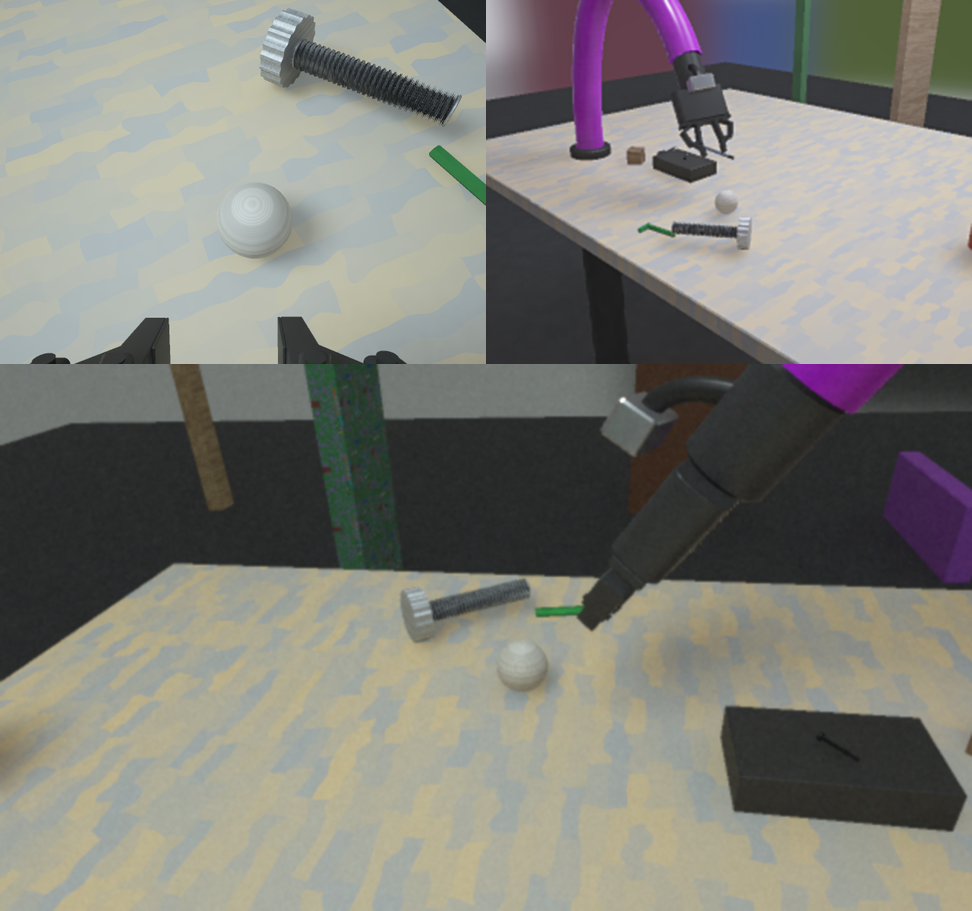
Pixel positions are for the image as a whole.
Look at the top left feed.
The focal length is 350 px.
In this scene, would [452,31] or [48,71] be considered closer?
[452,31]

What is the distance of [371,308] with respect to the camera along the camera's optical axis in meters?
0.18

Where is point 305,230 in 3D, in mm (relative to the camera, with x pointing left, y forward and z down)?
(-36, 201, 28)

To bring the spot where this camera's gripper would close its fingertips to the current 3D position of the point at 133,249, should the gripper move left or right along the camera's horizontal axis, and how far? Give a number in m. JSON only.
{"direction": "left", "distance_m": 0.058}

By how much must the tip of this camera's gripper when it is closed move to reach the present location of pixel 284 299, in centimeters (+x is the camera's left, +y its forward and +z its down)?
(-2.7, 8.4, 1.7)

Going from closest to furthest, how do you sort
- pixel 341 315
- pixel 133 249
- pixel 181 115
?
pixel 341 315
pixel 133 249
pixel 181 115

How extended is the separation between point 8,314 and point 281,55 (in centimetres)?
21.6

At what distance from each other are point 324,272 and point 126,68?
213 mm

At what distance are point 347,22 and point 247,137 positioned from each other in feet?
0.44

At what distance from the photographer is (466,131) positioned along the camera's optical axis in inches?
8.77

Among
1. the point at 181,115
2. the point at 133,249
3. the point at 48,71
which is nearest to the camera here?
the point at 133,249

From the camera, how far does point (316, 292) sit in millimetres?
185

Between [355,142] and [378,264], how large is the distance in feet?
0.26

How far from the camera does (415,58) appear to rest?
25.6cm

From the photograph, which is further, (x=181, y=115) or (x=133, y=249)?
(x=181, y=115)

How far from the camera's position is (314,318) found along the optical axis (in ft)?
0.59

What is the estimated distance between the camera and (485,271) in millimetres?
182

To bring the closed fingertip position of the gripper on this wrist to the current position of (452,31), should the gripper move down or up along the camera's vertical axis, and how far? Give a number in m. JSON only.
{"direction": "up", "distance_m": 0.158}

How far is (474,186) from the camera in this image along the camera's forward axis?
0.20 m

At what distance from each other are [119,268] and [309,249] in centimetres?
10.8

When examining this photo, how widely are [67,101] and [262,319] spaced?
0.698ft

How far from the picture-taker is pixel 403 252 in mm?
191

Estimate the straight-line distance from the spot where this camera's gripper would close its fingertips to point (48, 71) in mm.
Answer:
275

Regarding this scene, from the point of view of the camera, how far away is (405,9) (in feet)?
0.92

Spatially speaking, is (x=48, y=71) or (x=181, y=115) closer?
(x=181, y=115)

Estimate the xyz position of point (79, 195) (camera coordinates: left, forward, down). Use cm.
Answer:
(10.5, 22.7, 0.9)

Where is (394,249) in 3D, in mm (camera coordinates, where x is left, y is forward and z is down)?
(-82, 192, 36)
